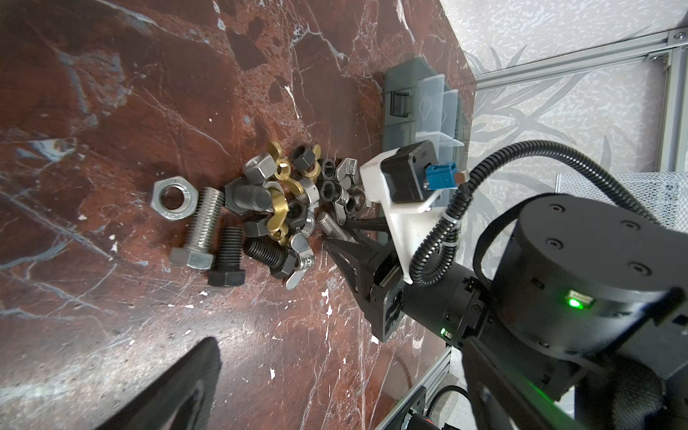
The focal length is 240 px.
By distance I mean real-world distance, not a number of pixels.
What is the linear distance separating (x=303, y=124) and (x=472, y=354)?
209 mm

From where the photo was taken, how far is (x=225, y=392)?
7.68 inches

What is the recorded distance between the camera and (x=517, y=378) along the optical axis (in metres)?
0.072

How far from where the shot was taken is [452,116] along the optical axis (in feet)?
1.269

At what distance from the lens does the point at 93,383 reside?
135 mm

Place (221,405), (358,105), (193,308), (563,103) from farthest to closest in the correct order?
1. (563,103)
2. (358,105)
3. (221,405)
4. (193,308)

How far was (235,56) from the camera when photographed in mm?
177

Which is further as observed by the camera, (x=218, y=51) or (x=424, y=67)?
(x=424, y=67)

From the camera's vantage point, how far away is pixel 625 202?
0.144 m

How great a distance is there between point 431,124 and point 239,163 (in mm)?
274

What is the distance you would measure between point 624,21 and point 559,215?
2.215ft

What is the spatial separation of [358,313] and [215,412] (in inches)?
7.41

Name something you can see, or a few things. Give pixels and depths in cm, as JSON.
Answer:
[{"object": "large silver hex nut", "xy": [173, 199], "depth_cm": 15.6}, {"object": "containers", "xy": [405, 97], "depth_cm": 30.1}]

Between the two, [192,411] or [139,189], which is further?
[139,189]

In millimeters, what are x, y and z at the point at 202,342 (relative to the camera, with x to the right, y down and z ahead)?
(-50, 44, 87)

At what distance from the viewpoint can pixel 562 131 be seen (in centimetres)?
59.5

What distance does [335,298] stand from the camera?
11.47 inches

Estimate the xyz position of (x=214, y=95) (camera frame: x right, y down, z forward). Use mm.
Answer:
(-89, -78, 168)
